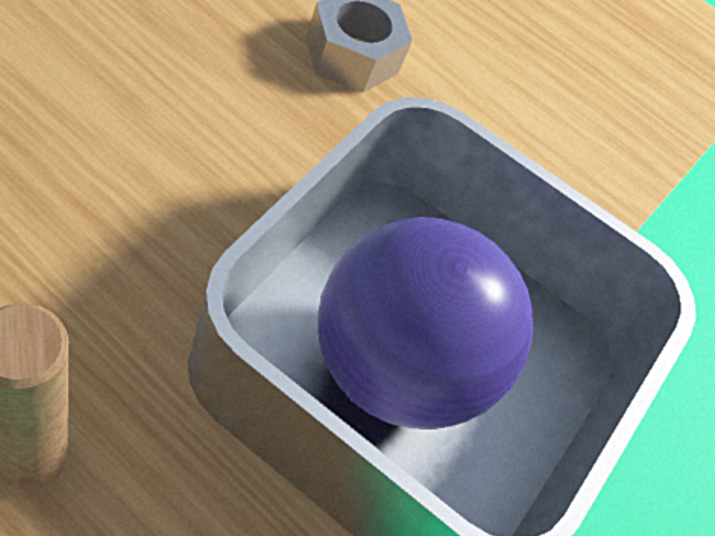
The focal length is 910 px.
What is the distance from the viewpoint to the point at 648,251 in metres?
0.27

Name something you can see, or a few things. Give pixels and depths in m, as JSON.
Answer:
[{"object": "tray", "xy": [486, 462], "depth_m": 0.264}, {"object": "ball", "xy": [425, 324], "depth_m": 0.220}, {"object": "cylinder", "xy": [23, 392], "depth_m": 0.174}, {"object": "nut", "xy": [362, 25], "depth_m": 0.342}]

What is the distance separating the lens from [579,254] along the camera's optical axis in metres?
0.29

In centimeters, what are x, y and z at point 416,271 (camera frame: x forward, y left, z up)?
(22.4, -1.4, -0.1)

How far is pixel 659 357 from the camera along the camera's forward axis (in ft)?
0.82

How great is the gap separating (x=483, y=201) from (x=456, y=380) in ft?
0.29

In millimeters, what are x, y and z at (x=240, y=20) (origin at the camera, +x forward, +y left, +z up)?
(336, 43, 92)

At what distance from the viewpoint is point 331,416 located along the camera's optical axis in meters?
0.21

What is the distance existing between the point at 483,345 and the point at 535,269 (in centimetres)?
8.4

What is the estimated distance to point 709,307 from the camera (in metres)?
0.33

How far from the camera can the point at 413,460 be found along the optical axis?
257mm

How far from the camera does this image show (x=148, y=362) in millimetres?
254

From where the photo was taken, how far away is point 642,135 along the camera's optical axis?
1.178 ft
